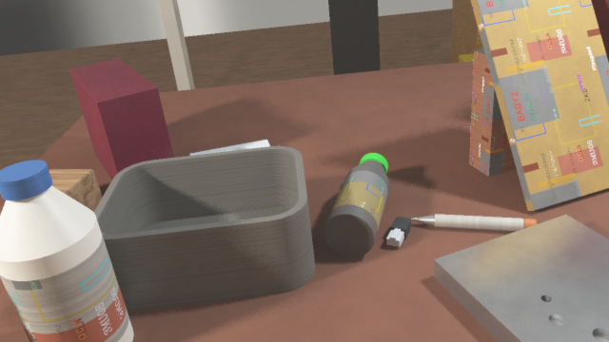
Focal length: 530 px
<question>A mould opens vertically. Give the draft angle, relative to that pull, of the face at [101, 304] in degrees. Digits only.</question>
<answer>0</answer>
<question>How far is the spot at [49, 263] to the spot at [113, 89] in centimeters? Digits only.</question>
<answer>29</answer>
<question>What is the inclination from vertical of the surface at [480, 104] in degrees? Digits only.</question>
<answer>0</answer>
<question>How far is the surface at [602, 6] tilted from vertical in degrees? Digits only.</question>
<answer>0</answer>
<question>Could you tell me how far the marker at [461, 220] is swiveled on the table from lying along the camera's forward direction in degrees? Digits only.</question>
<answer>72</answer>
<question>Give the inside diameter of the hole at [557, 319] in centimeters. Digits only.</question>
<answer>1</answer>
